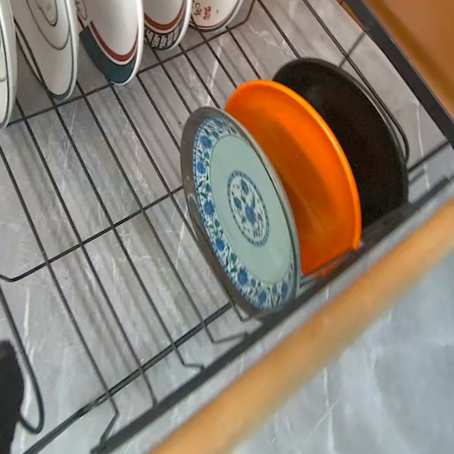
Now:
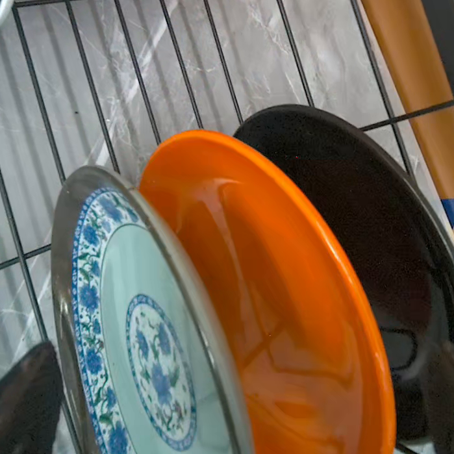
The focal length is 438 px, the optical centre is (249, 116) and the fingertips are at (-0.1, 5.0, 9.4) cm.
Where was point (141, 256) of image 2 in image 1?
[233, 150]
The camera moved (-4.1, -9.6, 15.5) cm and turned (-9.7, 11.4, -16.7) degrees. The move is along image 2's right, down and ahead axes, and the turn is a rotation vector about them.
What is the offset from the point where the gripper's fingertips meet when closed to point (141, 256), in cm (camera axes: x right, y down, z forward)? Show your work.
Match in image 1: (233, 150)
Lens distortion: small
Corrected for the turn = (233, 150) rotated by (9.7, -11.4, 16.7) degrees = (146, 57)
Shift in y = 57 - 256 = -199 px
Pixels from centre = 57 - 116 = -59 px
Depth = (focal length * move down - pixels from centre * move ahead) / shift = (438 * (-9.6) - (-59) * 15.5) / (-199) = (-4204.8 - (-914.5)) / (-199) = -3290.3 / (-199) = 16.5 cm
Right of the camera ≈ -4.1 cm
Down from the camera ≈ 5.0 cm
Offset = (right, down, depth) - fingertips = (-4.1, 5.0, 16.5) - (-0.1, 5.0, 9.4) = (-4.0, 0.0, 7.1) cm
Between the fingers? no
